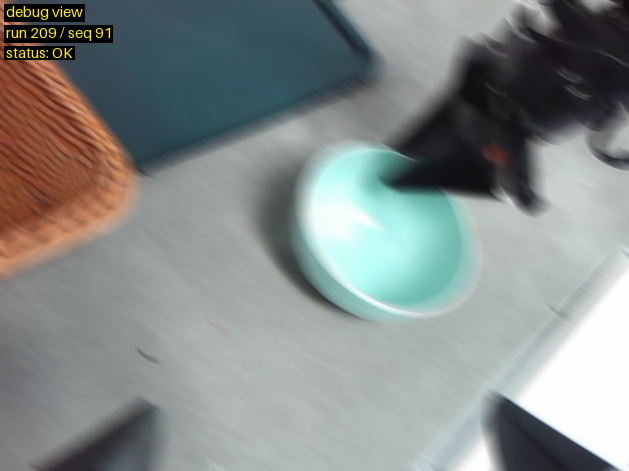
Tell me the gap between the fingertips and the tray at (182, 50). 14.9 in.
